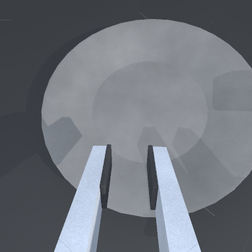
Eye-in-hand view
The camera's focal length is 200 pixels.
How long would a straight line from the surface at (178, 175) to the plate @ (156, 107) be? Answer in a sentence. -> The distance from the surface at (178, 175) to the plate @ (156, 107) is 6.3 centimetres.
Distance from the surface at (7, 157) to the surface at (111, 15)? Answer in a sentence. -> The real-world distance between the surface at (111, 15) and the surface at (7, 157) is approximately 19.1 centimetres.
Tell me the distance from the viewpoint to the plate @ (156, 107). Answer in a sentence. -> The camera sees the plate @ (156, 107) at a depth of 18.3 centimetres.
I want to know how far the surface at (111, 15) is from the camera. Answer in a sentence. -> Looking through the camera, the surface at (111, 15) is about 24.0 centimetres away.
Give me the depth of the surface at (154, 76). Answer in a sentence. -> Along the camera's viewing axis, the surface at (154, 76) is 19.6 centimetres out.
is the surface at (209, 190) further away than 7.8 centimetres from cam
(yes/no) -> Yes
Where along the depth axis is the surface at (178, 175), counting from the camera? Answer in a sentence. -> Seen from the camera, the surface at (178, 175) lies at a depth of 15.2 centimetres.
